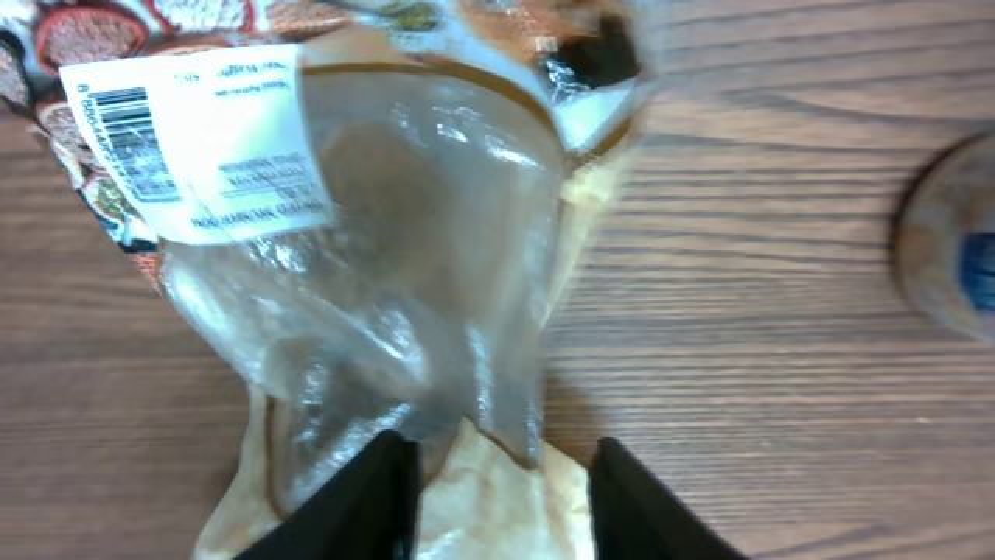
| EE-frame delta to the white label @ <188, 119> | 2.5 inches left, 2.2 inches up, 1.4 inches forward. |
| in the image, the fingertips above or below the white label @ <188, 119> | Below. |
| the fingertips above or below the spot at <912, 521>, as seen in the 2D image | Above. |
